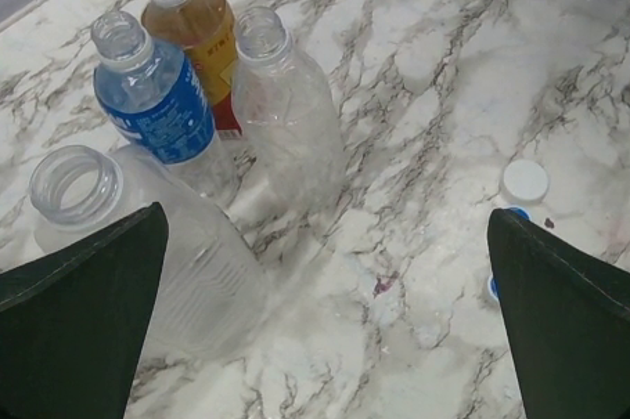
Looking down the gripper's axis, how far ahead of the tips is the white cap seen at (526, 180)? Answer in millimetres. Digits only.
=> 198
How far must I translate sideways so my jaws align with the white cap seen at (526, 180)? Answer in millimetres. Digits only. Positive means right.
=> 157
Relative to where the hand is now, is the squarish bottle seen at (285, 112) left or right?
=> left
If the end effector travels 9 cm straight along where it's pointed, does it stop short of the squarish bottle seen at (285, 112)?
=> yes
